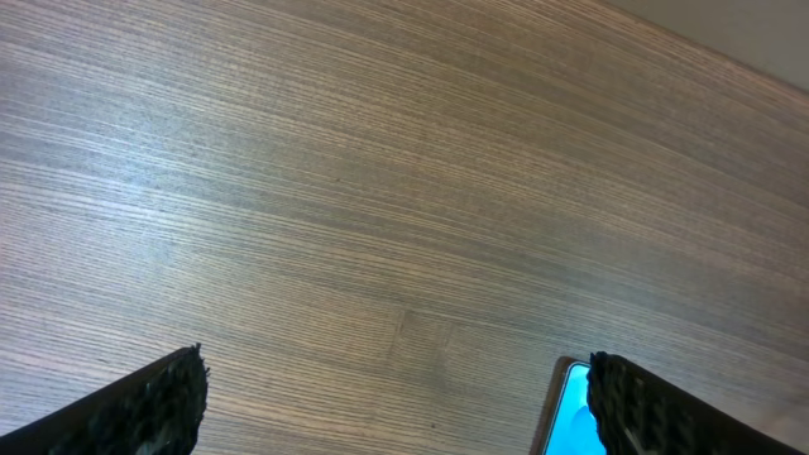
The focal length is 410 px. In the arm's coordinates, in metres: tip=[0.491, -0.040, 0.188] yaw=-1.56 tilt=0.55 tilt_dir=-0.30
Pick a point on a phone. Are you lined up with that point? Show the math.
Phone: pixel (569, 434)
Where the gripper would land: (352, 293)
Gap right in the picture ≈ 0.168 m
Gap up in the picture ≈ -0.110 m
Picture right, in the arm's axes = (cos(yaw), sin(yaw)) = (cos(-1.56), sin(-1.56)) = (0.011, -1.000)
Picture up, in the arm's axes = (-sin(yaw), cos(yaw)) = (1.000, 0.011)
Move = gap right × picture right + gap up × picture up = 0.168 × (0.011, -1.000) + (-0.110) × (1.000, 0.011) = (-0.108, -0.169) m
New position = tip + move = (0.491, -0.040) + (-0.108, -0.169) = (0.383, -0.209) m
Length of the move = √((-0.108)² + (-0.169)²) = 0.201 m
Lined up (within 0.02 m)? 0.201 ≥ 0.02, so no
